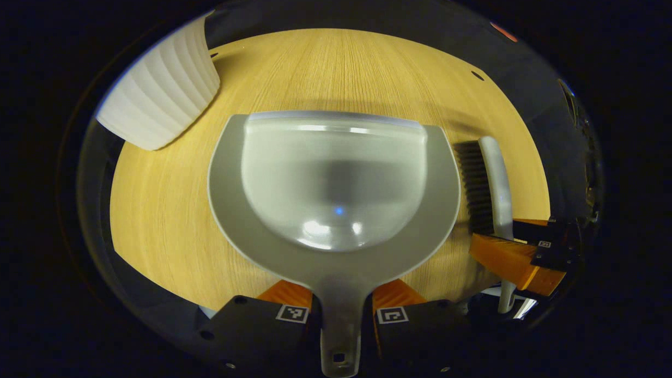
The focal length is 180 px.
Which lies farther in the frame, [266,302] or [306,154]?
[306,154]

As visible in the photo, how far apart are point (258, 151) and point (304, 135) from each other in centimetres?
4.5

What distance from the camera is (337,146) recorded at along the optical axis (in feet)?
0.482

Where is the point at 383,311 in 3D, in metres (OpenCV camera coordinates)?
(0.023, 0.069, 0.064)

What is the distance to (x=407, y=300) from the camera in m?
0.075

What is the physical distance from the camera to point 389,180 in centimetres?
14.8

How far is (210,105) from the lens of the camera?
0.159 m

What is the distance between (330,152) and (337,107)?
0.221ft

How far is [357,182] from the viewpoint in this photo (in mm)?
146

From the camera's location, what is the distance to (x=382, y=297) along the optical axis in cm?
8.1

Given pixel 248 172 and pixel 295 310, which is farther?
pixel 248 172

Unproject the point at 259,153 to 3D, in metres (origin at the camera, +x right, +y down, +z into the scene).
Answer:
(-0.069, -0.036, 0.142)

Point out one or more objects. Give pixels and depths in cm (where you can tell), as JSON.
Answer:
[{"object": "dustpan", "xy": [334, 183], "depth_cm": 14.5}, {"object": "ribbed white bin", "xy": [161, 93]}, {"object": "table", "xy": [166, 221]}]

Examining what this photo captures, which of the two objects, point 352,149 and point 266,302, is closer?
point 266,302

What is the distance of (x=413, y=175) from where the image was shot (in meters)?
0.150

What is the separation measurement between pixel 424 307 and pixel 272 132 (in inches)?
7.23

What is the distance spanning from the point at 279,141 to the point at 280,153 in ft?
0.040

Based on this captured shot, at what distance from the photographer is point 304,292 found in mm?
88
